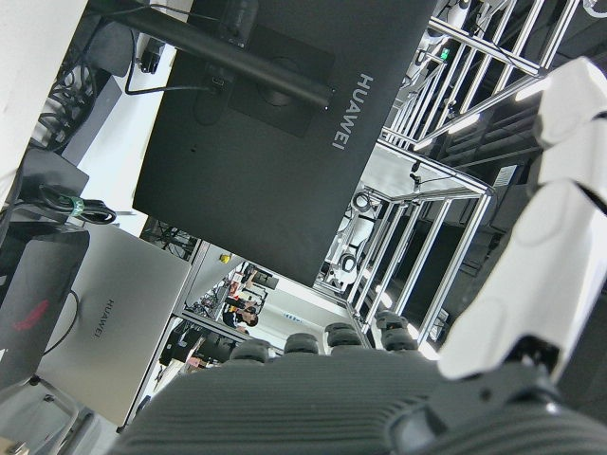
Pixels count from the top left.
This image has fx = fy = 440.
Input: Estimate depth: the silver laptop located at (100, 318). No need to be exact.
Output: 78 cm.
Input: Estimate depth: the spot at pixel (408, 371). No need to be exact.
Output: 11 cm.
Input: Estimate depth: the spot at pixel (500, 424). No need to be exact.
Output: 8 cm.
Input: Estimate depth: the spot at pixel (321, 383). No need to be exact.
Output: 11 cm.
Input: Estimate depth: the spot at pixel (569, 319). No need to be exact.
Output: 9 cm.
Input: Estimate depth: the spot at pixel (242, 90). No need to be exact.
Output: 63 cm.
